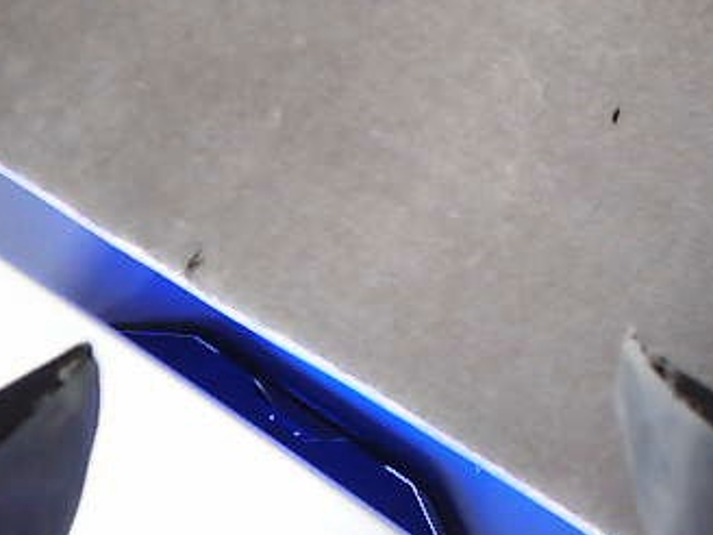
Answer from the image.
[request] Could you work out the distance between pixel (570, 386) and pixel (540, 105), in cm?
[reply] Best guess: 10.0 centimetres.
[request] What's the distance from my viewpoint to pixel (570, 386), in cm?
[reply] That's 32.8 centimetres.
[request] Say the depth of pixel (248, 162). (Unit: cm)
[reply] Looks like 36.3 centimetres.
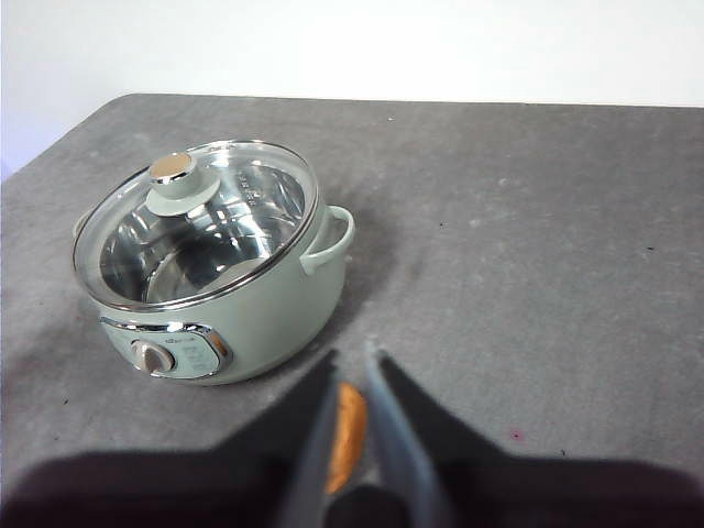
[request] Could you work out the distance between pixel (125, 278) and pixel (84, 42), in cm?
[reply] Best guess: 75.6 centimetres.
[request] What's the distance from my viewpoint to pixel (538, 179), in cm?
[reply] That's 62.8 centimetres.
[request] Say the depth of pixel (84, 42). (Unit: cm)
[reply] Looks like 100.1 centimetres.
